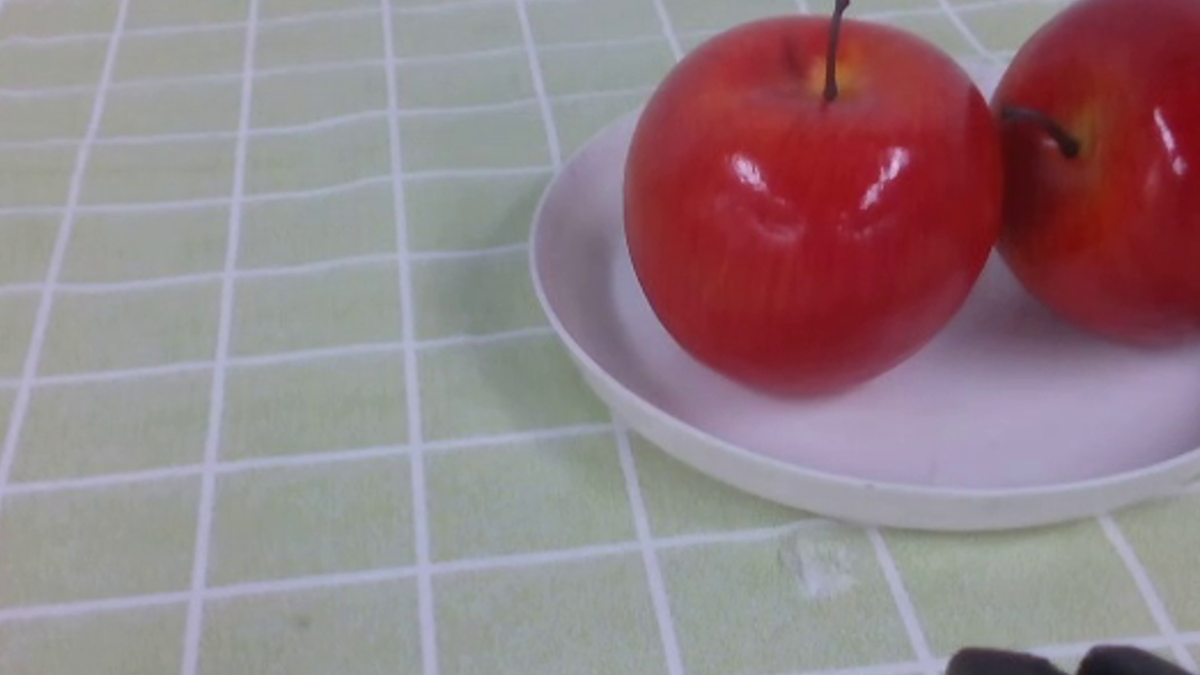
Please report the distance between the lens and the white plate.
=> 0.306 metres
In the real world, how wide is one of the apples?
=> 0.080 metres
